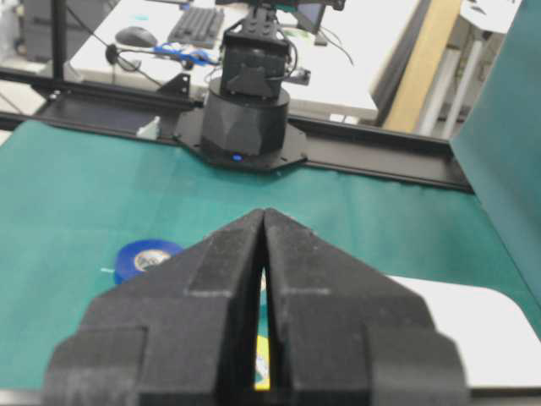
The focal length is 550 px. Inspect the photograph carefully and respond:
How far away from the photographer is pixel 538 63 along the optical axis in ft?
2.34

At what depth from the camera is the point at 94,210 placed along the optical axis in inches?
25.35

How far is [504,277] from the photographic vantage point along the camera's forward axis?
2.240 feet

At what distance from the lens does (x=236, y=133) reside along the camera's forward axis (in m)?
0.78

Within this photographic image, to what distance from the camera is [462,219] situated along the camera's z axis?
2.584 feet

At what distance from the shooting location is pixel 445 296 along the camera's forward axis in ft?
1.93

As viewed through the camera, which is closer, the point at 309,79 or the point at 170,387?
the point at 170,387

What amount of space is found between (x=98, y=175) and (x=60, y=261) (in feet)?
0.59

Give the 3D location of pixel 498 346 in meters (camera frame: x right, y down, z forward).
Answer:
(0.236, 0.139, 0.559)

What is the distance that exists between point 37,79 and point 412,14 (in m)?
2.00

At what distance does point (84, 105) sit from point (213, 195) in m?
0.31

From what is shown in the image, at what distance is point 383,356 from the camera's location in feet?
0.25

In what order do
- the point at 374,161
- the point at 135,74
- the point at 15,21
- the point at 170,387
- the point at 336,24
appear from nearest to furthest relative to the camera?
the point at 170,387, the point at 374,161, the point at 135,74, the point at 336,24, the point at 15,21

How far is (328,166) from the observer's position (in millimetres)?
843

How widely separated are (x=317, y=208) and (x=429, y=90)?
7.750 feet

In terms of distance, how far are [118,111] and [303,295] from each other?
85.3 cm

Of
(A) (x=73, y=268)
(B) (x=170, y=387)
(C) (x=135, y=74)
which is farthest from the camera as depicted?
(C) (x=135, y=74)

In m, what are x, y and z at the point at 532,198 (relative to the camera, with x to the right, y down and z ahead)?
(0.333, -0.015, 0.691)

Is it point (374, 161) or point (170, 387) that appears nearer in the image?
point (170, 387)

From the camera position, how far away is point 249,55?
2.400ft

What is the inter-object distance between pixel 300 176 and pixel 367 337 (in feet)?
2.39

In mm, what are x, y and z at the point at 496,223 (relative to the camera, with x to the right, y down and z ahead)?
(323, 19, 773)

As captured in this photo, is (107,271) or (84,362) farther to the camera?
(107,271)
